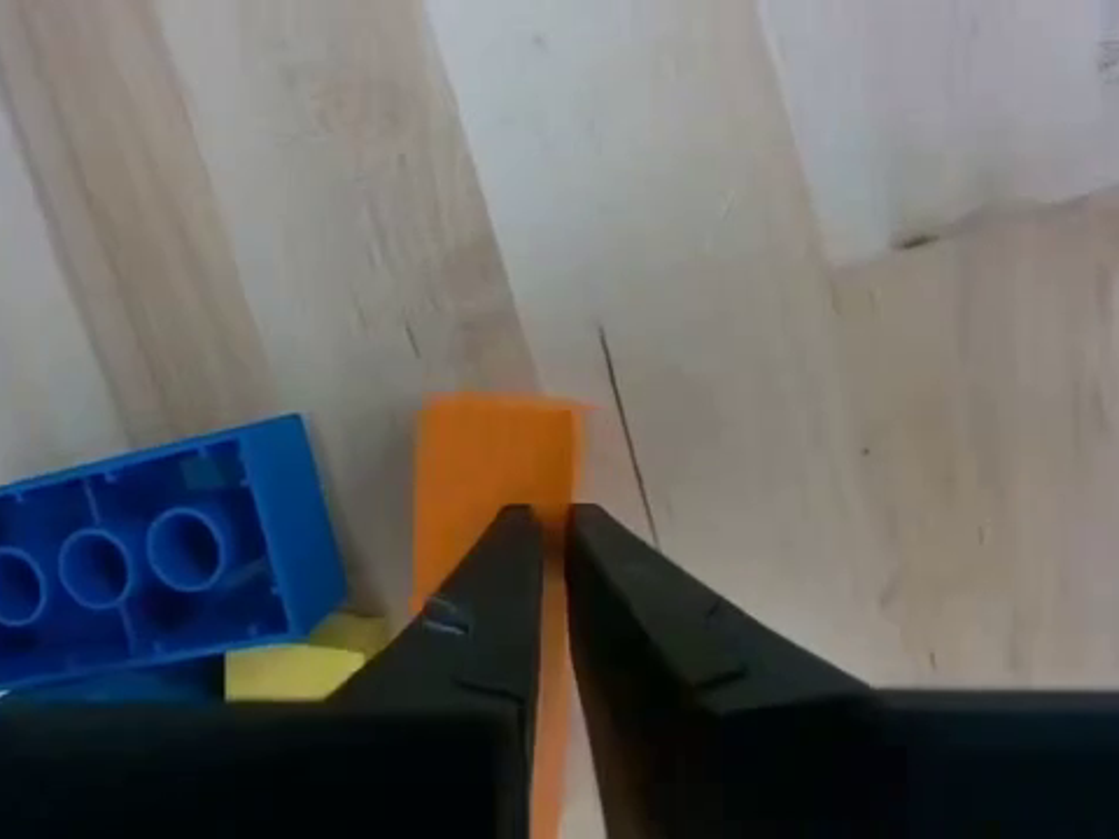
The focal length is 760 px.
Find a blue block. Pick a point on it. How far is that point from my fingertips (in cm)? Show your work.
Where the fingertips would meet: pixel (567, 546), depth ≈ 10.9 cm
Blue block: pixel (152, 558), depth ≈ 10.9 cm
Forward = object depth - fingertip depth = 10.9 - 10.9 = 0.0 cm
Right of the fingertips ≈ -6.0 cm
Down from the fingertips ≈ 0.2 cm
Straight-line distance = sqrt(forward^2 + right^2 + down^2) = sqrt(0.0^2 + (-6.0)^2 + 0.2^2) = 6.0 cm
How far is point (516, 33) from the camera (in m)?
0.114
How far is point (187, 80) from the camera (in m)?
0.124
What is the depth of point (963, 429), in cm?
10.9
